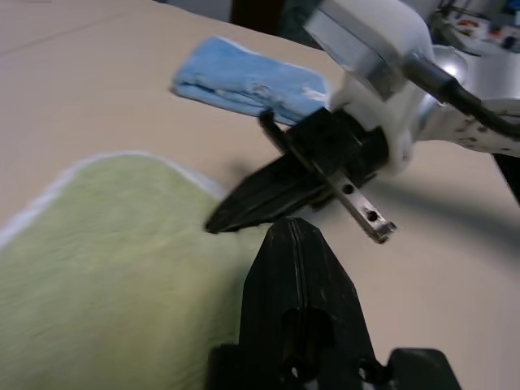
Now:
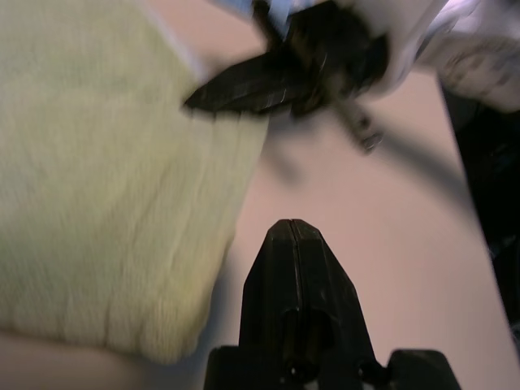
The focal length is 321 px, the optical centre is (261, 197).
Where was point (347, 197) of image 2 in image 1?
[386, 266]
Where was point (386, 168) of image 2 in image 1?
[427, 224]
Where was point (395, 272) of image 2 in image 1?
[454, 345]
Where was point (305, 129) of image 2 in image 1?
[333, 204]
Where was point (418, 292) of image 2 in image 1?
[489, 366]
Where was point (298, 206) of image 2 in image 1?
hidden
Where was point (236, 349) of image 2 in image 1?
on the gripper
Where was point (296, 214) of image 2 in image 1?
hidden
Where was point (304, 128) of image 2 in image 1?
[332, 203]
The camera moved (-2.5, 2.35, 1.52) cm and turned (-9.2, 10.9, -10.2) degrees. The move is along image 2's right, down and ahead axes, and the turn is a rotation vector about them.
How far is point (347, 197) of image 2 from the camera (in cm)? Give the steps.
Match in image 1: (386, 266)
Lens distortion: small
Without the rotation = (386, 266) rotated by (9.2, -10.9, 10.2) degrees = (309, 226)
Parallax in x = 309 - 347 = -38 px
Pixels from centre = 309 - 261 = 48 px
Depth = (focal length * move right - pixels from centre * move ahead) / parallax = (321 * (-2.5) - 48 * 1.52) / (-38) = (-802.5 - 72.96) / (-38) = -875.46 / (-38) = 23.0 cm
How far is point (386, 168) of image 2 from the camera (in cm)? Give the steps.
Match in image 1: (427, 224)
Lens distortion: small
Without the rotation = (427, 224) rotated by (9.2, -10.9, 10.2) degrees = (353, 194)
Parallax in x = 353 - 386 = -33 px
Pixels from centre = 353 - 261 = 92 px
Depth = (focal length * move right - pixels from centre * move ahead) / parallax = (321 * (-2.5) - 92 * 1.52) / (-33) = (-802.5 - 139.84) / (-33) = -942.34 / (-33) = 28.6 cm
